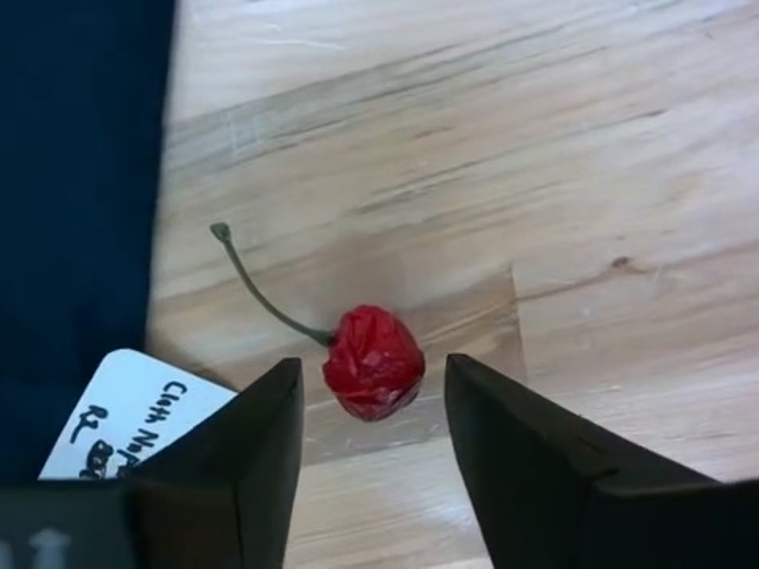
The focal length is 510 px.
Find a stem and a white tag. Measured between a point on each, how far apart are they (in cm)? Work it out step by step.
Stem: at (222, 231), depth ~ 10.5 cm
White tag: at (146, 402), depth ~ 11.8 cm
Difference in the image plane ~ 4.3 cm
Depth difference = 11.8 - 10.5 = 1.3 cm
Straight-line distance = sqrt(difference in the image plane**2 + depth difference**2) = sqrt(4.3**2 + 1.3**2) = 4.5 cm
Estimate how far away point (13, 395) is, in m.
0.116
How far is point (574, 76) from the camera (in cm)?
9.7
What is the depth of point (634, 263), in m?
0.111
